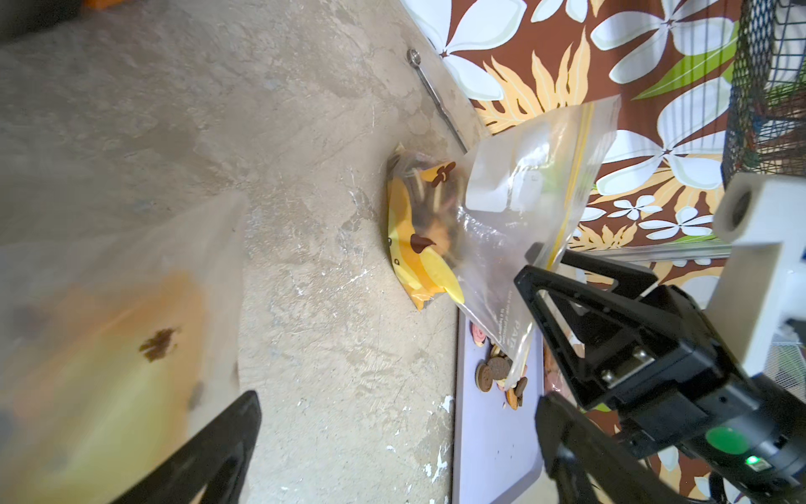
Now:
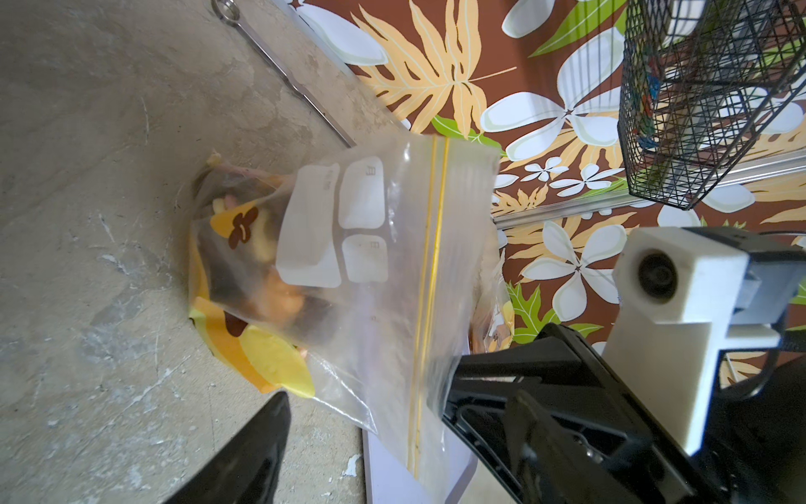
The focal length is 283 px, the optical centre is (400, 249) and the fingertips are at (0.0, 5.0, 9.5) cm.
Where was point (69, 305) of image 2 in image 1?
[335, 213]
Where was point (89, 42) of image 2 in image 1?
[357, 74]
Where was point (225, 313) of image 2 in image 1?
[412, 236]
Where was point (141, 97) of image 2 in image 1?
[372, 106]
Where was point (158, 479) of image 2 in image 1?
[355, 335]
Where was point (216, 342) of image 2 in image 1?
[404, 254]
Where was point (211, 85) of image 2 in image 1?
[401, 103]
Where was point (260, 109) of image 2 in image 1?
[422, 122]
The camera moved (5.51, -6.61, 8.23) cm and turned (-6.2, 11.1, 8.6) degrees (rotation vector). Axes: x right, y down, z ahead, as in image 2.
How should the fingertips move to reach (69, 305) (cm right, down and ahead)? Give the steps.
Same point in image 1: (335, 213)
Lens distortion: small
With the camera's turn undone = (335, 213) rotated by (6.2, -11.1, -8.6) degrees = (264, 193)
Disparity in x = 264 - 69 = 195 px
Pixels from centre = 264 - 400 = -136 px
Depth = (focal length * move right - pixels from centre * move ahead) / disparity = (283 * 5.51 - (-136) * 8.23) / 195 = (1559.33 - (-1119.28)) / 195 = 2678.61 / 195 = 13.7 cm
Right of the camera: about -16.1 cm
Down from the camera: about 2.5 cm
Offset = (right, down, depth) - fingertips = (-16.1, 2.5, 13.7) - (0.0, 5.0, 9.5) = (-16.1, -2.5, 4.2) cm
Between the fingers? no
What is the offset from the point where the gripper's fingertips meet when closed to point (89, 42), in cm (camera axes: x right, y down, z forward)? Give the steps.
Same point in image 1: (357, 74)
Lens distortion: small
With the camera's turn undone = (357, 74) rotated by (6.2, -11.1, -8.6) degrees = (260, 30)
Disparity in x = 260 - 89 = 171 px
Pixels from centre = 260 - 400 = -140 px
Depth = (focal length * move right - pixels from centre * move ahead) / disparity = (283 * 5.51 - (-140) * 8.23) / 171 = (1559.33 - (-1152.2)) / 171 = 2711.53 / 171 = 15.9 cm
Right of the camera: about -17.6 cm
Down from the camera: about -11.0 cm
Offset = (right, down, depth) - fingertips = (-17.6, -11.0, 15.9) - (0.0, 5.0, 9.5) = (-17.6, -16.0, 6.4) cm
Between the fingers? no
